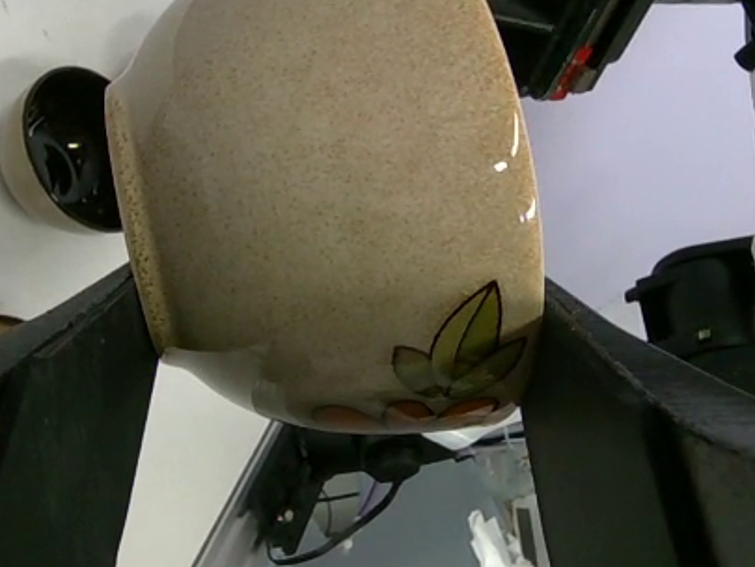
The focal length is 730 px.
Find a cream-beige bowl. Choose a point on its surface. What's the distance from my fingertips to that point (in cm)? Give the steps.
Where the fingertips would meet: at (341, 280), depth ≈ 14.9 cm
Cream-beige bowl: at (325, 174), depth ≈ 11.3 cm
Ahead = object depth - fingertip depth = 11.3 - 14.9 = -3.6 cm
Right of the fingertips ≈ -0.1 cm
Down from the fingertips ≈ -2.1 cm
Distance = sqrt(ahead^2 + right^2 + down^2) = sqrt((-3.6)^2 + (-0.1)^2 + (-2.1)^2) = 4.2 cm
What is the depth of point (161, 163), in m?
0.120
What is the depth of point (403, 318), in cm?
11.7
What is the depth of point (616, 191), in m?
0.801
